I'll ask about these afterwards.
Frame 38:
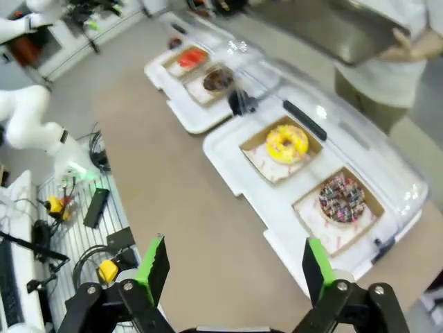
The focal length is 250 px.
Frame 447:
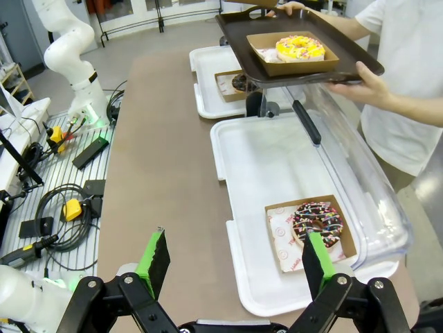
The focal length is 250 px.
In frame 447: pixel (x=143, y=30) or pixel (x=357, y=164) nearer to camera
pixel (x=357, y=164)
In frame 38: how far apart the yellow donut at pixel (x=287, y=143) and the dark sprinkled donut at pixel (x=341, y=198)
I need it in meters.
0.176 m
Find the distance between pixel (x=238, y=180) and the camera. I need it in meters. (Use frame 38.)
0.560 m
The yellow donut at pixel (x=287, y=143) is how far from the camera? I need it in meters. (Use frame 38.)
0.554 m
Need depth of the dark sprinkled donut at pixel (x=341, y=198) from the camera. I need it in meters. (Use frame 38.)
0.446 m
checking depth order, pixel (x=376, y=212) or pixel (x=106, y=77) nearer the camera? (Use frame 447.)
pixel (x=376, y=212)
